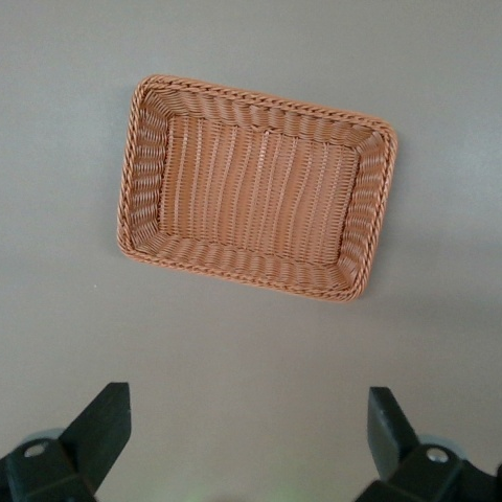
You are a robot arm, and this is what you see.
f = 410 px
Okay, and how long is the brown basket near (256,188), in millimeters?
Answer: around 343 mm
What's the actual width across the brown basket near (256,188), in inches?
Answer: My estimate is 9.5 in.
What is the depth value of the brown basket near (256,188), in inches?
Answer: Roughly 23.0 in from the viewpoint.
